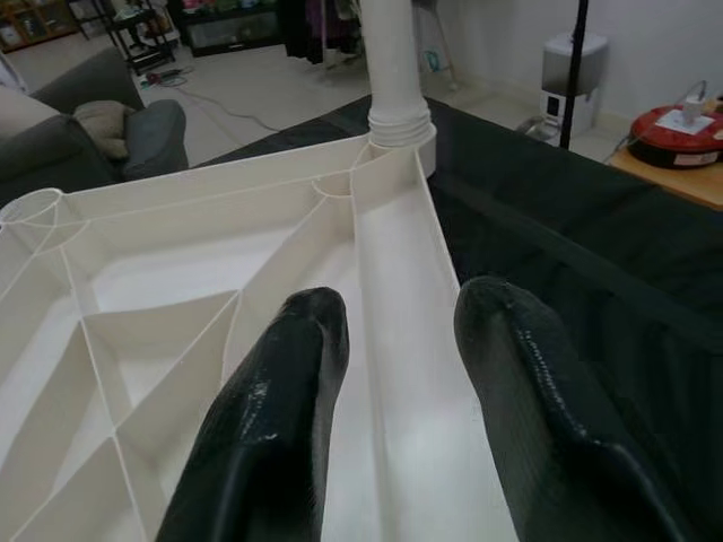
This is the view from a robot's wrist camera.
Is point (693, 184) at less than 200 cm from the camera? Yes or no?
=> yes
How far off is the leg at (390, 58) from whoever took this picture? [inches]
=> 12.3
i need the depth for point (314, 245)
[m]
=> 0.272
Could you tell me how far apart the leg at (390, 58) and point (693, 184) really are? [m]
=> 0.813
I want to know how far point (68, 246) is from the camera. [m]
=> 0.288
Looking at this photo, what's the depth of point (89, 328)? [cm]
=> 22.5
